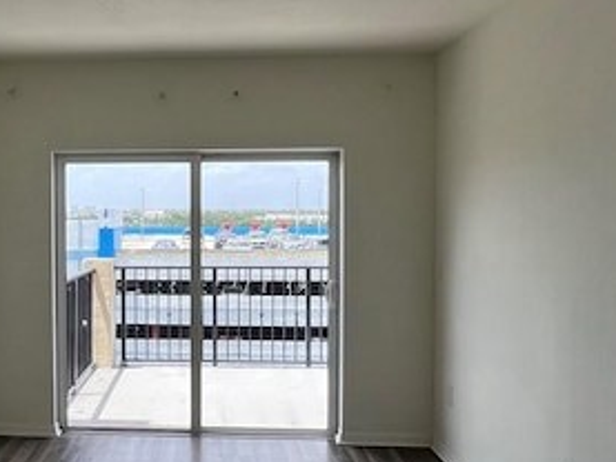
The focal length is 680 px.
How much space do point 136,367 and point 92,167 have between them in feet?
5.08

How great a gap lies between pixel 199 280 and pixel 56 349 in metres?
1.08

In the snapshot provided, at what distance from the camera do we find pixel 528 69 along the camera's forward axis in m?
3.36

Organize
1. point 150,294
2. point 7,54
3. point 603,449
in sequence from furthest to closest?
1. point 150,294
2. point 7,54
3. point 603,449

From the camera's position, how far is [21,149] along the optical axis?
4.24 meters

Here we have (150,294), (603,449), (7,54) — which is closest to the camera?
(603,449)

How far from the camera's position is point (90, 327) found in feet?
15.9

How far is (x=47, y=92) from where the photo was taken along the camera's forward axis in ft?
14.0

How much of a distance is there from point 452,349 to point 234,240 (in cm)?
151

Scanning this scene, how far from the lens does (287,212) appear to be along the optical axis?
15.5 feet

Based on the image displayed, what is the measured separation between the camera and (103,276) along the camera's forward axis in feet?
15.6

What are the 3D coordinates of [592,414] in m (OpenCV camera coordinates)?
(1.02, 0.69, 2.88)

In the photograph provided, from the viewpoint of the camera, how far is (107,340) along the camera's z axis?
4882mm

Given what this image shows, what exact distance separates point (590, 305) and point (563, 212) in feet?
1.33

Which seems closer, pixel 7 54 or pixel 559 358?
pixel 559 358

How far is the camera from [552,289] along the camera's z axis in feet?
10.4

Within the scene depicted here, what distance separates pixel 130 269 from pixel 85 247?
0.36 metres

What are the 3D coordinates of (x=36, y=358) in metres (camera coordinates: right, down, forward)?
(-1.82, 0.86, 4.31)

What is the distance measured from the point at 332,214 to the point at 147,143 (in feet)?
4.36

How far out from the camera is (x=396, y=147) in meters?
4.62

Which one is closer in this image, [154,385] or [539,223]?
[539,223]

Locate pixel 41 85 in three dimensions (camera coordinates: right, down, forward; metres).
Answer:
(-1.76, -0.97, 4.24)
